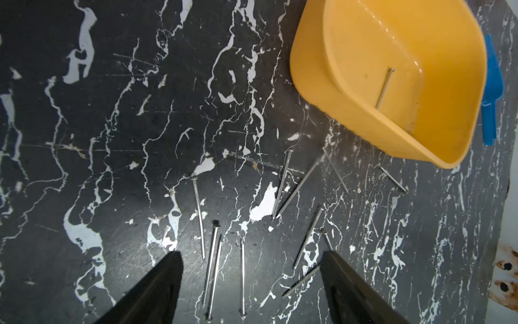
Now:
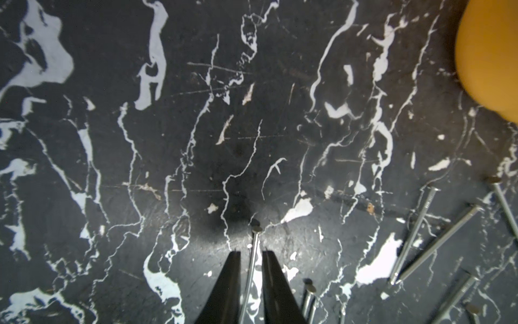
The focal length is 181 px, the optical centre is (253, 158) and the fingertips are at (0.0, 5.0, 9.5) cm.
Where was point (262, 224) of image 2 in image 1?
[176, 177]
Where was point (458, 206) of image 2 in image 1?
[307, 164]
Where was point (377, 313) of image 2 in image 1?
[267, 242]
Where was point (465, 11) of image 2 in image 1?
[291, 49]
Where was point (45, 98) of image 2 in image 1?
out of view
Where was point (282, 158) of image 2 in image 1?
[190, 128]
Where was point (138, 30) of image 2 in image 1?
[70, 25]
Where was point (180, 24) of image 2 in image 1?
[107, 26]
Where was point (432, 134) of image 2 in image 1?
[287, 117]
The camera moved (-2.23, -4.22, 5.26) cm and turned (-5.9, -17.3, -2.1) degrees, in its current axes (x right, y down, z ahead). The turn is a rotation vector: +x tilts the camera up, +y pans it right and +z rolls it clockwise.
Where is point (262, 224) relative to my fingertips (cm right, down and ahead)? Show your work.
In image 1: (176, 177)
Lens distortion: small
Corrected for the turn = (176, 177) rotated by (5.9, 17.3, 2.1) degrees = (235, 156)
Disparity in y = 156 - 224 = -68 px
Pixels from centre = 156 - 158 = -2 px
Depth = (focal length · move down - pixels from centre · move ahead) / disparity = (181 · (-4.22) - (-2) · 5.26) / (-68) = (-763.82 - (-10.52)) / (-68) = -753.3 / (-68) = 11.1 cm
Right of the camera ≈ 0.6 cm
Down from the camera ≈ 3.8 cm
Offset = (right, down, depth) - fingertips = (0.6, 3.8, 11.1) - (0.0, 5.0, 9.5) = (0.6, -1.2, 1.6) cm
If I closed now, would that point be between the fingertips? no
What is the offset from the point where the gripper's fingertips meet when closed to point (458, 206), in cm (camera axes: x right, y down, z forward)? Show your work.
In image 1: (307, 164)
Lens distortion: small
Corrected for the turn = (307, 164) rotated by (5.9, 17.3, 2.1) degrees = (375, 148)
Disparity in x = 375 - 458 = -83 px
Pixels from centre = 375 - 253 = 122 px
Depth = (focal length · move right - pixels from centre · move ahead) / disparity = (181 · (-2.23) - 122 · 5.26) / (-83) = (-403.63 - 641.72) / (-83) = -1045.35 / (-83) = 12.6 cm
Right of the camera ≈ 14.3 cm
Down from the camera ≈ 3.2 cm
Offset = (right, down, depth) - fingertips = (14.3, 3.2, 12.6) - (0.0, 5.0, 9.5) = (14.3, -1.8, 3.1) cm
If I closed now, would that point be between the fingertips? no
